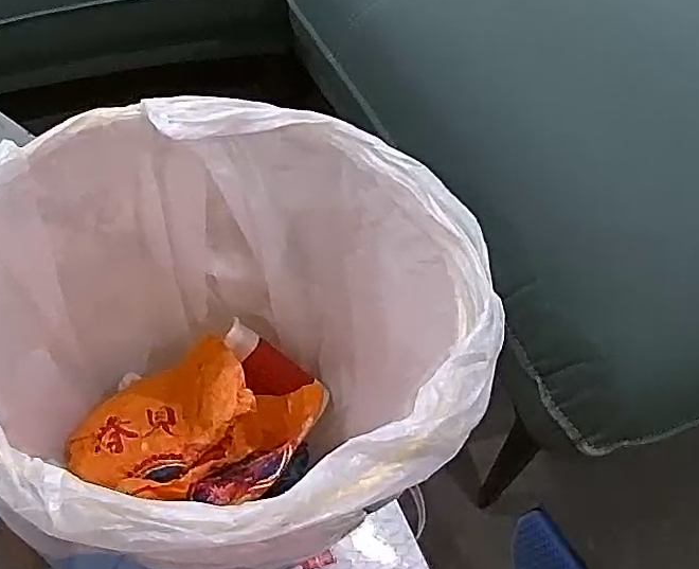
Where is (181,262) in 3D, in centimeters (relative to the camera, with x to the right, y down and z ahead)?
(-10.6, -1.5, 40.9)

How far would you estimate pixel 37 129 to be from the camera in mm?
1041

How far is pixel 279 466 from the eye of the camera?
357 mm

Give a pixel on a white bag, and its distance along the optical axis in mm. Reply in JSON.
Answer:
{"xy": [459, 301], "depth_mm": 291}

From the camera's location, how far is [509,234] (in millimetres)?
506

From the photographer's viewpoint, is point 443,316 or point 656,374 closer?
point 443,316

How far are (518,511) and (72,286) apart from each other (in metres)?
0.574

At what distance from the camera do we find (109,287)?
398mm

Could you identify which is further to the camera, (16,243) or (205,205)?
(205,205)

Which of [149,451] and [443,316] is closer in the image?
[443,316]

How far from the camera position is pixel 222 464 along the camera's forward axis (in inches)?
14.29

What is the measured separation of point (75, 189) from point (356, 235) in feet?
0.523

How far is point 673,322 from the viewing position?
448 millimetres

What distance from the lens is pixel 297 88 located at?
116.7cm

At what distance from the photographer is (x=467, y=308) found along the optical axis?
0.285 meters

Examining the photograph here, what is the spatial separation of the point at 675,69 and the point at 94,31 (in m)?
0.719

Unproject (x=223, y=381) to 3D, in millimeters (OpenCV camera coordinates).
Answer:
(-72, 56, 374)

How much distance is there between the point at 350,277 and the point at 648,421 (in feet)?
0.811
